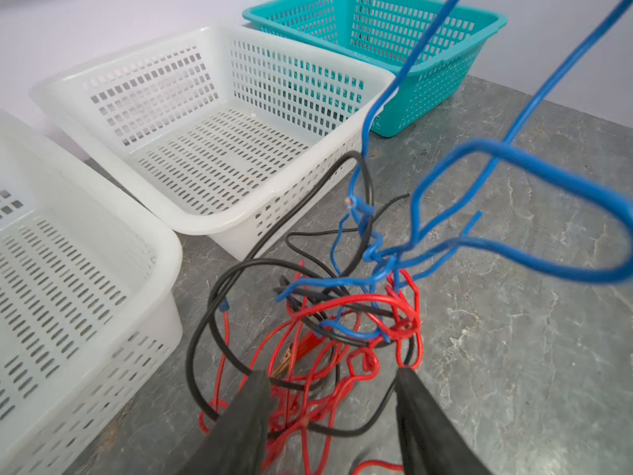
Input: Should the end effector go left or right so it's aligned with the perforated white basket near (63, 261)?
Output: left
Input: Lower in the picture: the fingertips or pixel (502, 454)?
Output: pixel (502, 454)
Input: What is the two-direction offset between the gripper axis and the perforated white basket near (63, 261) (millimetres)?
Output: 273 millimeters left and 61 millimeters down
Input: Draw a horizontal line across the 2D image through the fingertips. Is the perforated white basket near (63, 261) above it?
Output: yes
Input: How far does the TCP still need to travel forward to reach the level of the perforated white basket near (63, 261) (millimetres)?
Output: 178 millimeters
